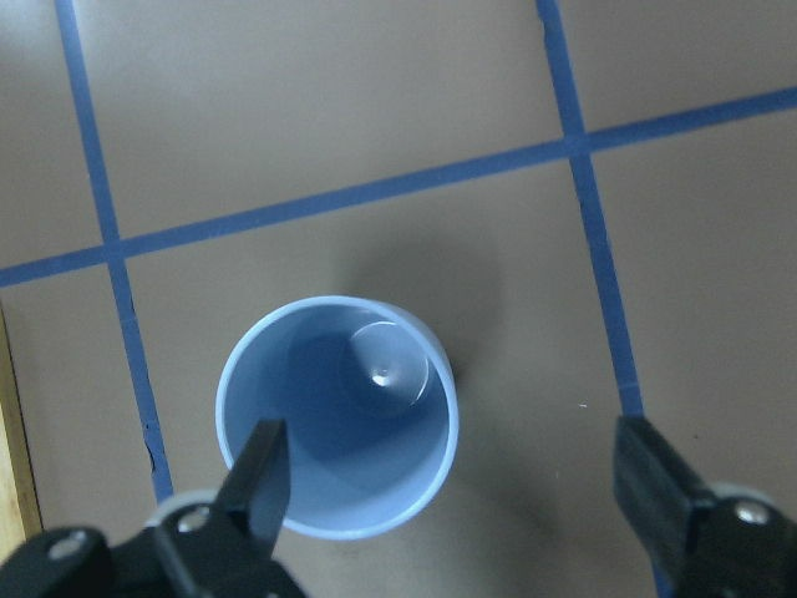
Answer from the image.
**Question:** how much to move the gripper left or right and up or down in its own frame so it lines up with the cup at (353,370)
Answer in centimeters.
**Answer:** Move 4.2 cm left and 2.4 cm down.

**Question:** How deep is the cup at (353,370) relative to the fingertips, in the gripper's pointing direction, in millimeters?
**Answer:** 124 mm forward.

